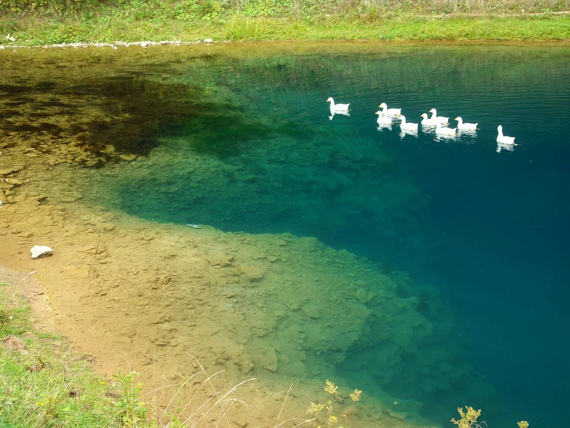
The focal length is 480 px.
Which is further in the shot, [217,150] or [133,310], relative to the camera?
[217,150]

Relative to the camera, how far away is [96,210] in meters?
10.1

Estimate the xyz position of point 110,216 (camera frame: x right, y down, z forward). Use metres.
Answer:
(-3.57, 0.04, 9.80)

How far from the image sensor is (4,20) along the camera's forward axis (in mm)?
35569

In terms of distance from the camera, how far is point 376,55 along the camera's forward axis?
83.9ft

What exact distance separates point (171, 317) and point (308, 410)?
2530mm

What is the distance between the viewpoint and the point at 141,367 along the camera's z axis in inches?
233

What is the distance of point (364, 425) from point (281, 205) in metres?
6.26

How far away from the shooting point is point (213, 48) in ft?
101

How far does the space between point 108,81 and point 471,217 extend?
61.0ft

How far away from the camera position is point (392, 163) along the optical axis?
518 inches

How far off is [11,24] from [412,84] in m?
30.8

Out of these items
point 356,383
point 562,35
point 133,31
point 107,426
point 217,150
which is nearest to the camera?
point 107,426

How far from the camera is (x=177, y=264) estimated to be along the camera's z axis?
319 inches

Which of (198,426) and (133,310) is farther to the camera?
(133,310)

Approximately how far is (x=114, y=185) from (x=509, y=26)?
85.6 ft

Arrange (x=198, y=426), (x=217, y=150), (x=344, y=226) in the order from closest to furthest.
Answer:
(x=198, y=426) < (x=344, y=226) < (x=217, y=150)

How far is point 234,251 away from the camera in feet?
28.6

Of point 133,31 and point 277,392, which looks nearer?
point 277,392

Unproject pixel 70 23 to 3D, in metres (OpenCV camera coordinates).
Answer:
(-15.72, -13.94, 35.21)

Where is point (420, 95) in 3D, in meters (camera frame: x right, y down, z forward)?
(5.19, -4.52, 18.25)

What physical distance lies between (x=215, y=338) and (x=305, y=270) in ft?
7.58

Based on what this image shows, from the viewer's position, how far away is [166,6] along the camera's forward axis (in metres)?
36.6
